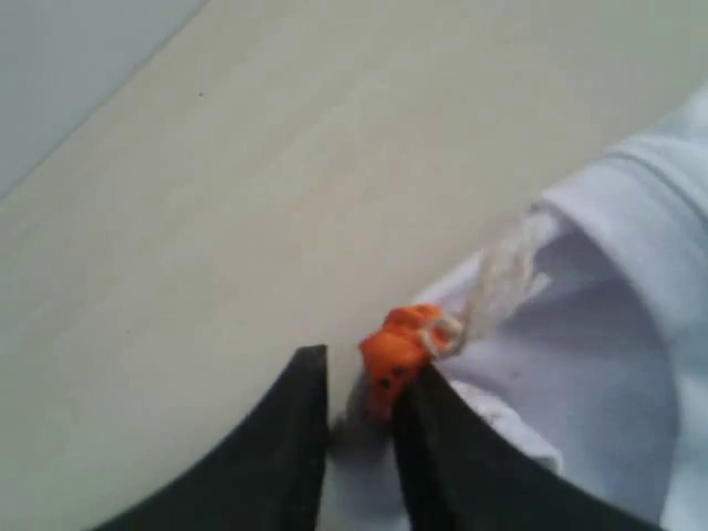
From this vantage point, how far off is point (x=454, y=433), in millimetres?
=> 81 mm
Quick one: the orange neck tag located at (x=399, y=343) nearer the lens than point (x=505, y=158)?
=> yes
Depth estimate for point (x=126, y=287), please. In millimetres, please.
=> 254 mm
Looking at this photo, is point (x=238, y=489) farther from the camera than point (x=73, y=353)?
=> no
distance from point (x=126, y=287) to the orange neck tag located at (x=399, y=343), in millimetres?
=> 191 mm
